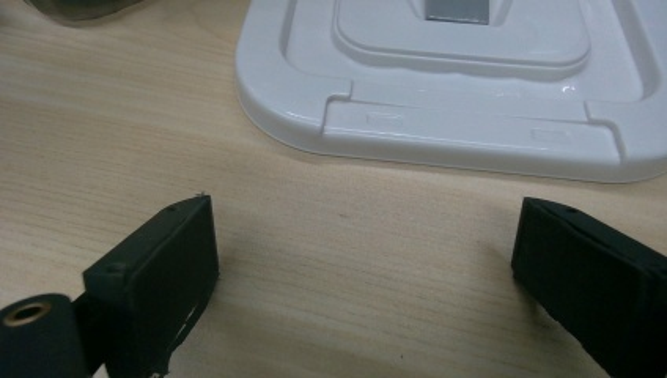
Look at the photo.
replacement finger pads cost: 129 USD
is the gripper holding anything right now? No, it's empty.
The surface at x=376, y=150: more than 50 mm from the lens or not? Yes or no? Yes
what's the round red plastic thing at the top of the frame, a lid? It looks like a lid, but it's white and squarish with rounded corners, not round and red.
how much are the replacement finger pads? 129 USD
What's the depth of the white lid at x=449, y=118 in this frame in millimeters? 112 mm
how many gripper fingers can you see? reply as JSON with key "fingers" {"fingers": 2}
How far is the surface at x=52, y=104 from where the picture was taken in millimeters? 130 mm
Range to the surface at x=645, y=71 in millimeters? 126 mm
